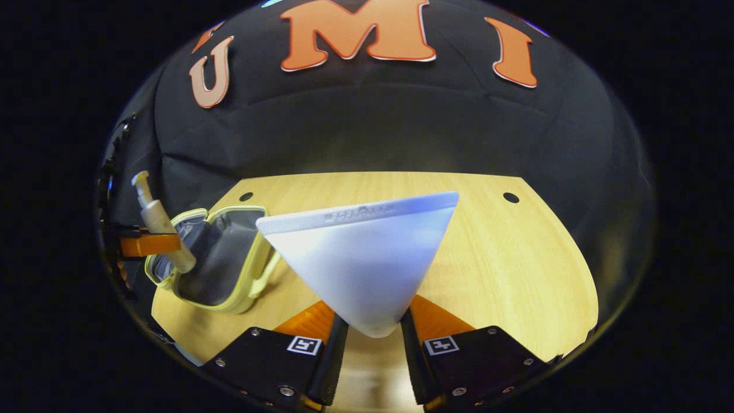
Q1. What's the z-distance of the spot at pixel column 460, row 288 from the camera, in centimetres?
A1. 26.7 centimetres

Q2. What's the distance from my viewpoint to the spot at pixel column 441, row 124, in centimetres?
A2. 42.2 centimetres

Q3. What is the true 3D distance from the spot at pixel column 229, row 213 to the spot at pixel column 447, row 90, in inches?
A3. 25.1 inches

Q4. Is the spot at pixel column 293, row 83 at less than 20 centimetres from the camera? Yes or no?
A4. no

